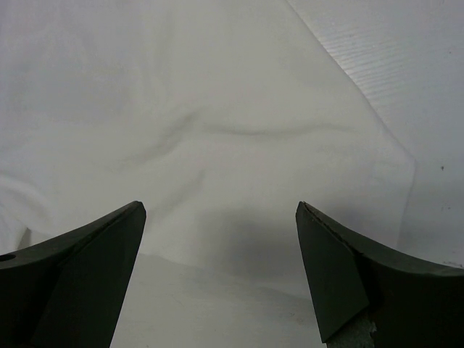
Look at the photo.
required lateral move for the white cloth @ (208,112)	left
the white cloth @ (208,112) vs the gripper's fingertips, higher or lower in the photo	higher
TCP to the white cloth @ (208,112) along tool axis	108 millimetres
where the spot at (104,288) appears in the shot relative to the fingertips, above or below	below
